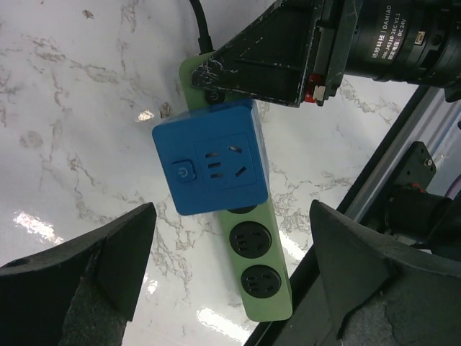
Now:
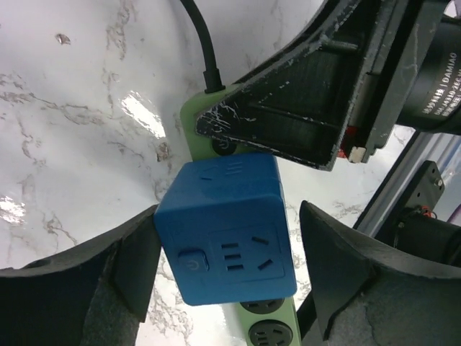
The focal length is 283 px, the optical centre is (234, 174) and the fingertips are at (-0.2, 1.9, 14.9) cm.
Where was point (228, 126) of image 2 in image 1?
[216, 78]
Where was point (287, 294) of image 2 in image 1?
[259, 201]
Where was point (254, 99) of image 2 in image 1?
[236, 53]
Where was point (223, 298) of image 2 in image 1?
[209, 205]
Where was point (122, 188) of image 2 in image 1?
[130, 137]
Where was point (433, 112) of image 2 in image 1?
[380, 56]
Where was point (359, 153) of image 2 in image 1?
[320, 91]
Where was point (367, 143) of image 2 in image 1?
[326, 82]
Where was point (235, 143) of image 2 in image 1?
[223, 93]
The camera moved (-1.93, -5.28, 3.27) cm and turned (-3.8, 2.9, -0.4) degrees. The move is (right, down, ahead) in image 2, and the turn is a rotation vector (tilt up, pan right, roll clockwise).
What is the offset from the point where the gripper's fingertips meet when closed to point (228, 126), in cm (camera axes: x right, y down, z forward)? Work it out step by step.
Match in image 1: (216, 78)
Lens distortion: small
With the camera's turn undone = (216, 78) rotated by (3.8, -2.9, 0.4) degrees = (202, 56)
Disparity in y = 56 − 126 = -70 px
Pixels from centre = 56 − 174 = -118 px
Depth = (focal length × move down − pixels from centre × move ahead) ÷ disparity = (283 × (-5.28) − (-118) × 3.27) ÷ (-70) = (-1494.24 − (-385.86)) ÷ (-70) = -1108.38 ÷ (-70) = 15.8 cm
Right of the camera = (x − centre x) × depth ÷ focal length = (228 − 234) × 15.8 ÷ 283 = -0.3 cm
Down from the camera = (y − centre y) × depth ÷ focal length = (126 − 174) × 15.8 ÷ 283 = -2.7 cm
Offset = (right, down, depth) − fingertips = (-0.3, -2.7, 15.8) − (-0.2, 1.9, 14.9) = (-0.1, -4.6, 0.9) cm
If I closed now, would that point be between the fingertips? no
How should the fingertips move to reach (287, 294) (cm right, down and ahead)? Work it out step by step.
Match in image 1: (259, 201)
Lens distortion: small
With the camera's turn undone = (259, 201) rotated by (3.8, -2.9, 0.4) degrees = (244, 182)
Disparity in y = 182 − 294 = -112 px
Pixels from centre = 182 − 174 = 8 px
Depth = (focal length × move down − pixels from centre × move ahead) ÷ disparity = (283 × (-5.28) − 8 × 3.27) ÷ (-112) = (-1494.24 − 26.16) ÷ (-112) = -1520.4 ÷ (-112) = 13.6 cm
Right of the camera = (x − centre x) × depth ÷ focal length = (287 − 234) × 13.6 ÷ 283 = 2.5 cm
Down from the camera = (y − centre y) × depth ÷ focal length = (294 − 174) × 13.6 ÷ 283 = 5.8 cm
Offset = (right, down, depth) − fingertips = (2.5, 5.8, 13.6) − (-0.2, 1.9, 14.9) = (2.7, 3.9, -1.3) cm
If I closed now, would that point be between the fingertips? maybe
